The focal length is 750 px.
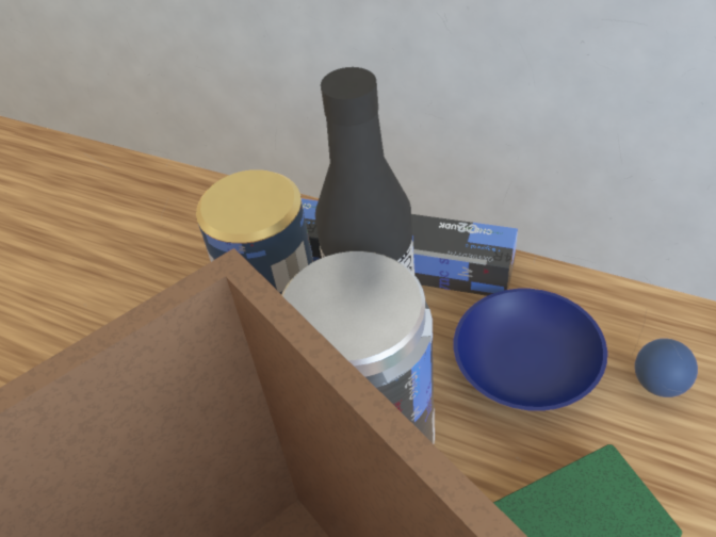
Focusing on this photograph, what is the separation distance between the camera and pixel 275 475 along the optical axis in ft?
1.48

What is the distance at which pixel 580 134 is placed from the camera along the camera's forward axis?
0.85m

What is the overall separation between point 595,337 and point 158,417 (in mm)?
319

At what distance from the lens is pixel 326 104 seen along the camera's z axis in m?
0.40

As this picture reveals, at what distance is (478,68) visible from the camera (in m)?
0.85

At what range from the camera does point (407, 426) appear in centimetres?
26.9

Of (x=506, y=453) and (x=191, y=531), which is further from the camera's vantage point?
(x=506, y=453)

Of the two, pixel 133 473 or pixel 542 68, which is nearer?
pixel 133 473

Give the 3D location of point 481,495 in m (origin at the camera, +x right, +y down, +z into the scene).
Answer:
(0.041, 0.075, 0.249)

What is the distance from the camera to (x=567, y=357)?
0.54 m

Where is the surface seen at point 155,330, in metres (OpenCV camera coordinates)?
(-0.085, 0.026, 0.317)

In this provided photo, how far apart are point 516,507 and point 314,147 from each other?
70.5 centimetres

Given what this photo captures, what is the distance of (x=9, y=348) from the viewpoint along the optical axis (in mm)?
596

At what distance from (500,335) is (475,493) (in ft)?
1.04

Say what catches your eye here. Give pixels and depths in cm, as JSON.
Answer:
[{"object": "ball", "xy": [666, 368], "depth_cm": 49.0}, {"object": "bowl", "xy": [530, 350], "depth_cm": 54.7}]

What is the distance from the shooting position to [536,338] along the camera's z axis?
553mm

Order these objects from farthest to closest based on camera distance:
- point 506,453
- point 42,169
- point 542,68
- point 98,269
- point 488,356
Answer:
point 542,68, point 42,169, point 98,269, point 488,356, point 506,453

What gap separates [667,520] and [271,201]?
0.32m
